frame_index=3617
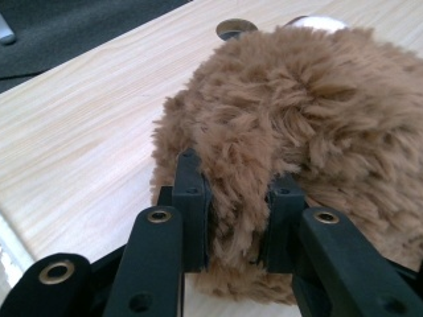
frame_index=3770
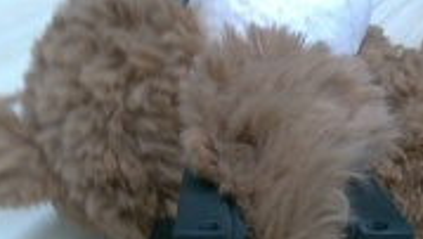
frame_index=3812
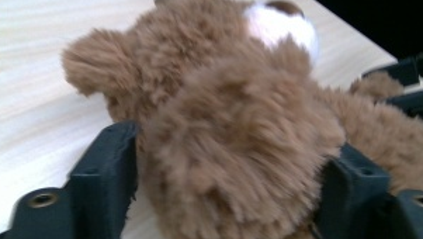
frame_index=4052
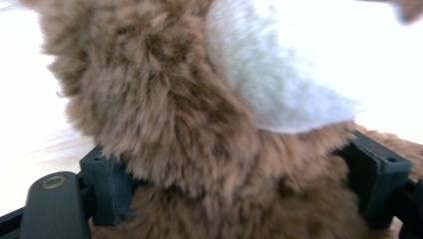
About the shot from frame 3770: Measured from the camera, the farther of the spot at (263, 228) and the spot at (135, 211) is the spot at (135, 211).
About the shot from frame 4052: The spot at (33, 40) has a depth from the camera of 14.4 centimeters.
